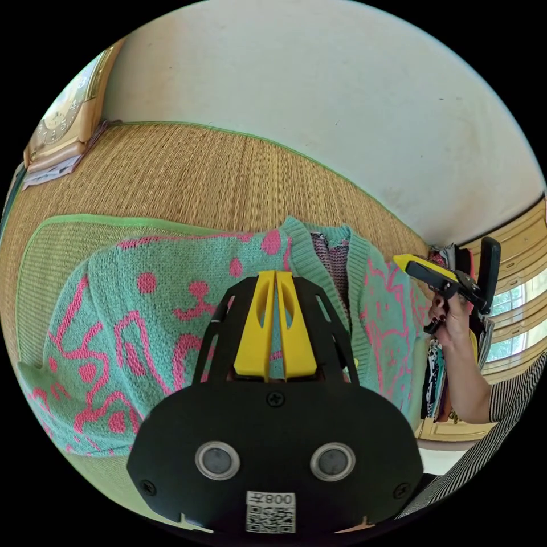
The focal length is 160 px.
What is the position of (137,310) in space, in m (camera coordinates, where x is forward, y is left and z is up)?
(0.095, 0.107, -0.025)

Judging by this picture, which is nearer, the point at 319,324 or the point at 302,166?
the point at 319,324

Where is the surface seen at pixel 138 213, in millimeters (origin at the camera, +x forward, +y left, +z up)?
(135, 158, 76)

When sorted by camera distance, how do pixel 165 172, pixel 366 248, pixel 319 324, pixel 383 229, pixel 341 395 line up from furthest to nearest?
pixel 383 229 > pixel 366 248 > pixel 165 172 > pixel 319 324 > pixel 341 395

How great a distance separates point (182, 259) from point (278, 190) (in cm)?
18.8

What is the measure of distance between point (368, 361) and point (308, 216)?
24.3 centimetres

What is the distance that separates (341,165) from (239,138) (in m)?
0.245

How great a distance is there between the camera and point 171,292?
0.115m

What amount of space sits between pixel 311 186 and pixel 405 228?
0.552m

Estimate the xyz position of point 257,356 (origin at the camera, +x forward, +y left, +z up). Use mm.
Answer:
(67, 8, -35)

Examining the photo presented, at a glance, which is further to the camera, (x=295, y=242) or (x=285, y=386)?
(x=295, y=242)

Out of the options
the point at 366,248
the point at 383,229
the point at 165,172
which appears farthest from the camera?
the point at 383,229

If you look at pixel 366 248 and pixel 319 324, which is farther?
pixel 366 248

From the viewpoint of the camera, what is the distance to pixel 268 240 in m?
0.175

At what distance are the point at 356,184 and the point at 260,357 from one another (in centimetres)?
48.9

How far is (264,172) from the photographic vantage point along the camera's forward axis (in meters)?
0.231

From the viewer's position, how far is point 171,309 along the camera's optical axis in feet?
0.363

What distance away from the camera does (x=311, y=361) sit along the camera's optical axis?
0.213ft

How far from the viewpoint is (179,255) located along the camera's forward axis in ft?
0.422

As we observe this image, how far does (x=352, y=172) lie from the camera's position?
0.336 m

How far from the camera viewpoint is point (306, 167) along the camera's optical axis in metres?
0.286

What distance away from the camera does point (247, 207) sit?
0.203 metres

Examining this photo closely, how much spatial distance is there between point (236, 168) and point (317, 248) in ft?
0.568
